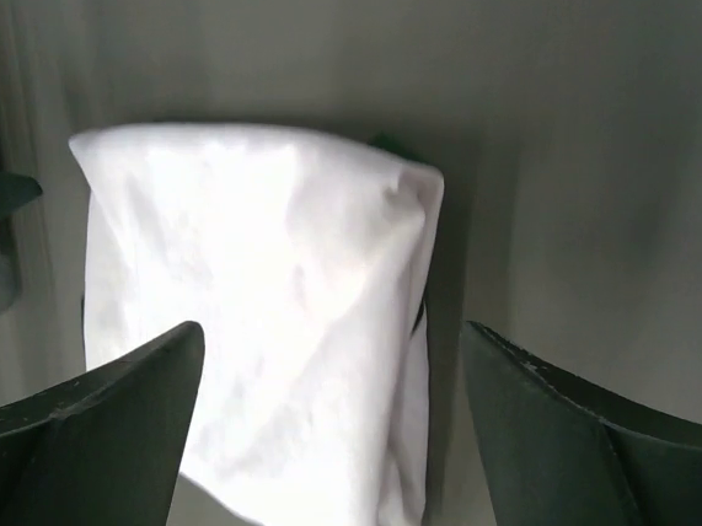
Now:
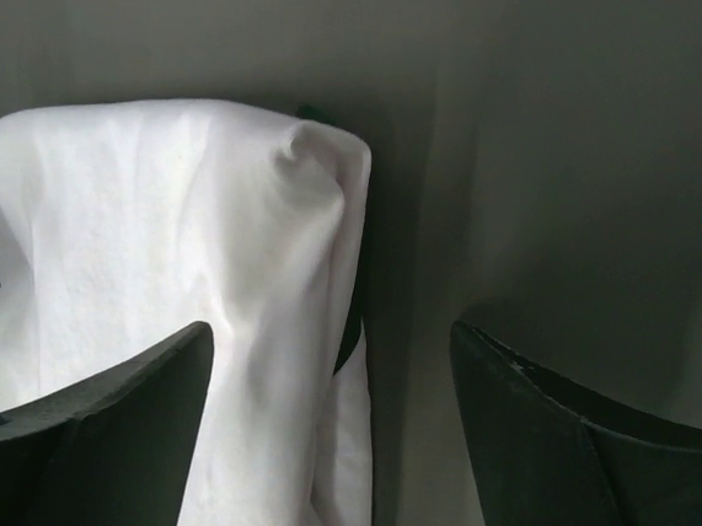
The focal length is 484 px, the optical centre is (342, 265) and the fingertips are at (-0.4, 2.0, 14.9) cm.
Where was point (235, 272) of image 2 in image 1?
[334, 268]
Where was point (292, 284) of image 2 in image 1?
[382, 278]
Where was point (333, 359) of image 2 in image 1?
[408, 338]
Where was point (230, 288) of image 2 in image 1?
[328, 280]
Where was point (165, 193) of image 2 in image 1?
[268, 205]
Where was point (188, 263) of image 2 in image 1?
[288, 260]
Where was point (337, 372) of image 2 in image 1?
[408, 346]
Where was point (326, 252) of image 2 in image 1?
[409, 257]
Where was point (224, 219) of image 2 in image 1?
[324, 230]
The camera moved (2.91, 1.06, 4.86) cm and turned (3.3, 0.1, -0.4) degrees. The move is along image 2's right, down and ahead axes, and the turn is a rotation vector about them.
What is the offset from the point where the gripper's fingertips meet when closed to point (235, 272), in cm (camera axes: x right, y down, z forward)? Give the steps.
In image 1: (334, 268)
Lens distortion: small
With the camera's turn undone = (334, 268) rotated by (-3.3, -0.1, 0.4) degrees = (333, 296)
Parallax in x = 333 - 235 = 98 px
Pixels from centre = 333 - 342 = -9 px
Depth = (focal length * move right - pixels from centre * move ahead) / parallax = (484 * 2.91 - (-9) * 4.86) / 98 = (1408.44 - (-43.74)) / 98 = 1452.18 / 98 = 14.8 cm
Right of the camera = (x - centre x) * depth / focal length = (235 - 342) * 14.8 / 484 = -3.3 cm
Down from the camera = (y - centre y) * depth / focal length = (272 - 265) * 14.8 / 484 = 0.2 cm
From the fingertips = (right, down, depth) - fingertips = (-3.3, 0.2, 14.8) - (-0.4, 2.0, 14.9) = (-2.9, -1.8, -0.1) cm
Would the fingertips close on that exact spot? maybe
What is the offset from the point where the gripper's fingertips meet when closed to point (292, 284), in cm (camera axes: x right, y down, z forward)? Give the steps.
In image 1: (382, 278)
Lens distortion: small
With the camera's turn undone = (382, 278) rotated by (-3.3, -0.1, 0.4) degrees = (381, 306)
Parallax in x = 381 - 292 = 89 px
Pixels from centre = 381 - 342 = 39 px
Depth = (focal length * move right - pixels from centre * move ahead) / parallax = (484 * 2.91 - 39 * 4.86) / 89 = (1408.44 - 189.54) / 89 = 1218.9 / 89 = 13.7 cm
Right of the camera = (x - centre x) * depth / focal length = (292 - 342) * 13.7 / 484 = -1.4 cm
Down from the camera = (y - centre y) * depth / focal length = (284 - 265) * 13.7 / 484 = 0.5 cm
From the fingertips = (right, down, depth) - fingertips = (-1.4, 0.5, 13.7) - (-0.4, 2.0, 14.9) = (-1.0, -1.5, -1.2) cm
Would the fingertips close on that exact spot? no
